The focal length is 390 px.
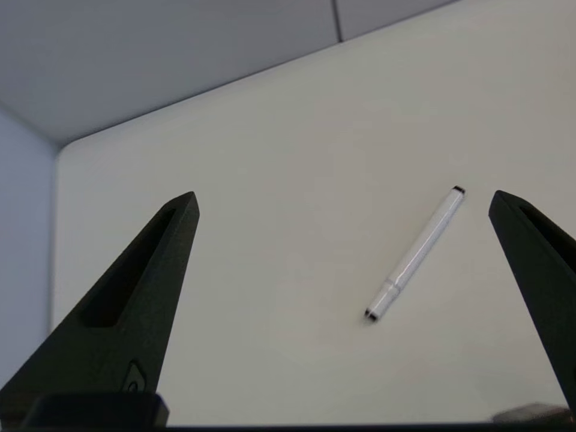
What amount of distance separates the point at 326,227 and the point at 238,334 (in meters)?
0.138

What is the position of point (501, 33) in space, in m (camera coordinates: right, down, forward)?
(0.257, -0.219, 0.444)

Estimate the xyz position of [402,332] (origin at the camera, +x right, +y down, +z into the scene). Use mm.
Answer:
(103, 104, 337)

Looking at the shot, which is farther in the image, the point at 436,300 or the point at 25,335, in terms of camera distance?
the point at 25,335

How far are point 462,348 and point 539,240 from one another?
0.267 meters

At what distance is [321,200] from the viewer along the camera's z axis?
1.367 feet

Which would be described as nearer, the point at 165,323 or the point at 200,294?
the point at 165,323

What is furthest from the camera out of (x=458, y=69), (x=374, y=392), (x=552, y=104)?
(x=458, y=69)

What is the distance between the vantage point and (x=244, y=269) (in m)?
0.407

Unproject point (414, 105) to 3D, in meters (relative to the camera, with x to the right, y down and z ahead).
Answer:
(0.146, -0.127, 0.435)

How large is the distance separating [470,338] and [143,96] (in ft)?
1.555

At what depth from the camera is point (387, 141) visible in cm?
42.4

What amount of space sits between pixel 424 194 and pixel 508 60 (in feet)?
0.655

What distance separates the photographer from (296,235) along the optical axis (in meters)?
0.407

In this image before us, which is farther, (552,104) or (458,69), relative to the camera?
(458,69)

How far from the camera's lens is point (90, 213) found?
1.633 feet

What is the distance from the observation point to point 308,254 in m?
0.394

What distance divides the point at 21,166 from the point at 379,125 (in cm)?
42.5

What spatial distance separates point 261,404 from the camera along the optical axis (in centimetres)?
34.6

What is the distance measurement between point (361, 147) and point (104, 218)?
320 millimetres

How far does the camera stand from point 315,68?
499 millimetres

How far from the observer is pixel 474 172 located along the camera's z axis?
0.381m

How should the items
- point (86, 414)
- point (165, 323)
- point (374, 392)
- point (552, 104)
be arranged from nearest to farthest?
point (86, 414)
point (165, 323)
point (374, 392)
point (552, 104)
